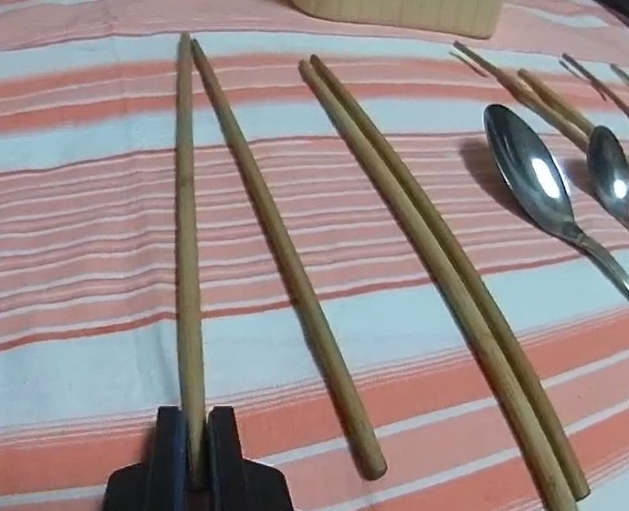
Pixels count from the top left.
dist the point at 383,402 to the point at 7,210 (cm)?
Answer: 13.8 cm.
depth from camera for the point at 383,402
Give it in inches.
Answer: 5.4 in.
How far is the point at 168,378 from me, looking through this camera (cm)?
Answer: 12.9 cm.
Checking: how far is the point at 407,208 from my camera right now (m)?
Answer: 0.190 m.
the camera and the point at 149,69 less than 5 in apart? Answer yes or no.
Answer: No.
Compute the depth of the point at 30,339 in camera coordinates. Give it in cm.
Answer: 12.7 cm.
